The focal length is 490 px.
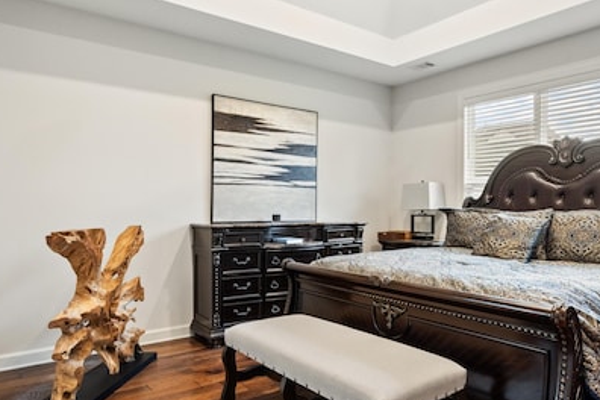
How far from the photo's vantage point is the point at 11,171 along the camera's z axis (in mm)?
3753

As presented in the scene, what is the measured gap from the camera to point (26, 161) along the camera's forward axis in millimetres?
3805

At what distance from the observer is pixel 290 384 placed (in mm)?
2410

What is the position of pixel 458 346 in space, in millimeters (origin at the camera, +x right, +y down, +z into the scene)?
(784, 722, 2353)

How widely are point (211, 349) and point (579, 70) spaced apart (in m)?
3.94

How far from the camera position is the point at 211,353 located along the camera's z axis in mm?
3960

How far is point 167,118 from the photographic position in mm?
4394

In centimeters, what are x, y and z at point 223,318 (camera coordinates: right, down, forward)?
(-62, 99, 413)

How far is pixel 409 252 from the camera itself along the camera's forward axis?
3833 millimetres

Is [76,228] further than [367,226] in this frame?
No

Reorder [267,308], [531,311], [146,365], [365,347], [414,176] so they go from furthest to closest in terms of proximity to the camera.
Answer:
[414,176] > [267,308] > [146,365] > [365,347] > [531,311]

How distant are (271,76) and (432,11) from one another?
1706 mm

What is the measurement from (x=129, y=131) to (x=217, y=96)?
867 millimetres

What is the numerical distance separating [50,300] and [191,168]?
4.98 ft

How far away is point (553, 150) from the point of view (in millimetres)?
4074

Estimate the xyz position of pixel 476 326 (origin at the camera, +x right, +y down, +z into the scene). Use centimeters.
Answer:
(84, 60, 226)

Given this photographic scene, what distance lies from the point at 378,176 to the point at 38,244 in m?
3.59

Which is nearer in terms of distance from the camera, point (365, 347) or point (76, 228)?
point (365, 347)

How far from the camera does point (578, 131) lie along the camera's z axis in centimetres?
412

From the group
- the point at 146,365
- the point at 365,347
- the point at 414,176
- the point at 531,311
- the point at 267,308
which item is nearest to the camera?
the point at 531,311

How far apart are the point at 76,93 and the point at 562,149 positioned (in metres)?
4.01

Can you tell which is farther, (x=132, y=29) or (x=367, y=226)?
(x=367, y=226)

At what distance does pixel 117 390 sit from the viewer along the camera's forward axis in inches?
127
